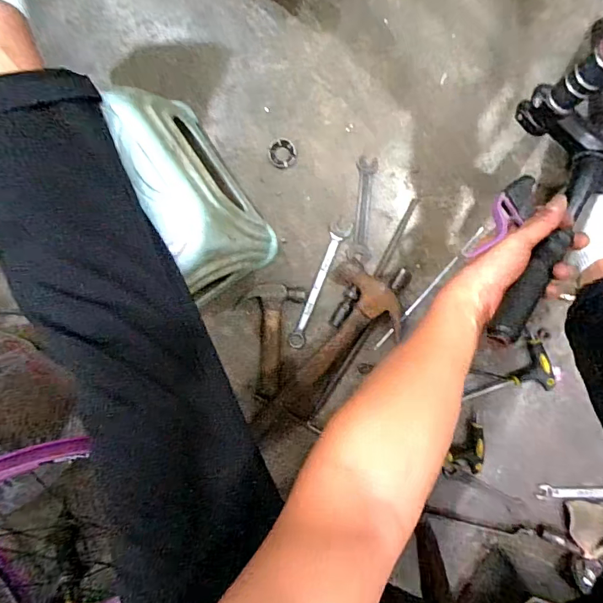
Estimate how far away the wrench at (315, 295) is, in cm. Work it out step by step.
Edges: (341, 230), (292, 347)
Physical size across the line of sight ≈ 19.8 cm
Size in pixels = sqrt((341 - 292)^2 + (347 - 230)^2) = 127 px
Focal length ≈ 420 px
Distance from the camera = focal length * physical size / size in pixels = 420 * 19.8 / 127 = 65.5 cm
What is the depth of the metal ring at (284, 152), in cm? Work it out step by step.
Edges: (282, 138), (282, 169)
Physical size across the line of sight ≈ 4.8 cm
Size in pixels = 169 - 138 = 31 px
Distance from the camera = focal length * physical size / size in pixels = 420 * 4.8 / 31 = 65.0 cm
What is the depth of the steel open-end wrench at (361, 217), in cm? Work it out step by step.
Edges: (367, 158), (358, 260)
Physical size across the line of sight ≈ 15.6 cm
Size in pixels = sqrt((367 - 358)^2 + (260 - 158)^2) = 102 px
Distance from the camera = focal length * physical size / size in pixels = 420 * 15.6 / 102 = 64.2 cm
